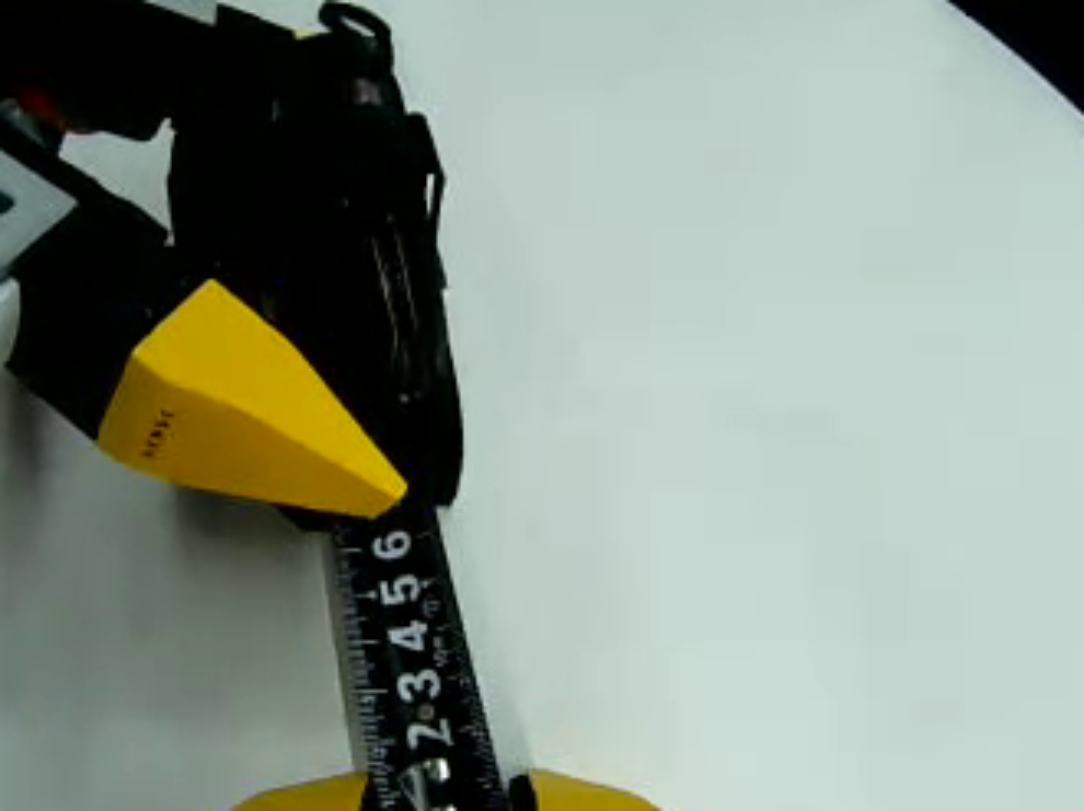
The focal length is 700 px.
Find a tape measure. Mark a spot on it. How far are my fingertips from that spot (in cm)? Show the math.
Where the fingertips would meet: pixel (469, 744), depth ≈ 12.5 cm
Tape measure: pixel (408, 664), depth ≈ 11.6 cm
Ahead = object depth - fingertip depth = 11.6 - 12.5 = -0.9 cm
Right of the fingertips ≈ -1.1 cm
Down from the fingertips ≈ -2.1 cm
Straight-line distance = sqrt(ahead^2 + right^2 + down^2) = sqrt((-0.9)^2 + (-1.1)^2 + (-2.1)^2) = 2.5 cm
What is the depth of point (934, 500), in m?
0.15
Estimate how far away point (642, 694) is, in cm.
13.3
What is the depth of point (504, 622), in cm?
14.4
